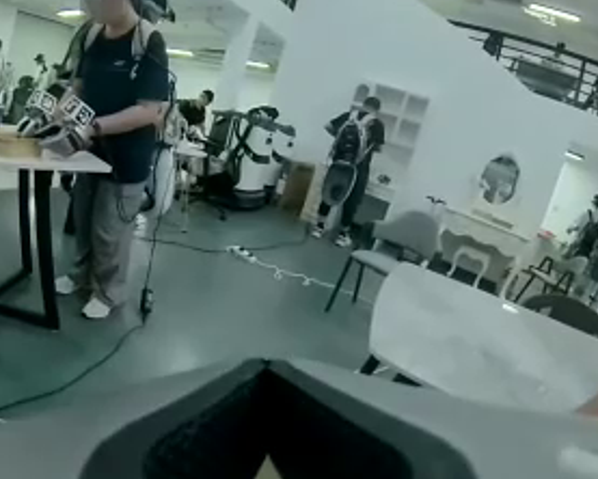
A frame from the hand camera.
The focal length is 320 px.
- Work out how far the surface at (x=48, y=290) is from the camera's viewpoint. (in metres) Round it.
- Roughly 1.0 m.
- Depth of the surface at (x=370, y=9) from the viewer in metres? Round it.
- Roughly 3.5 m.
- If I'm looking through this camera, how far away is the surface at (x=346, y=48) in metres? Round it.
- Roughly 3.7 m.
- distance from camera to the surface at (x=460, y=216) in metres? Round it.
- Roughly 3.4 m.
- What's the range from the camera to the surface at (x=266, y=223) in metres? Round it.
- Roughly 3.3 m.
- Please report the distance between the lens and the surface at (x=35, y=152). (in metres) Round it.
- Roughly 0.8 m.
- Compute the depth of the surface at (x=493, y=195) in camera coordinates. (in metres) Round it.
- Roughly 3.4 m.
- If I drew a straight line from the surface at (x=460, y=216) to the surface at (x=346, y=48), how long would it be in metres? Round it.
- Roughly 2.5 m.
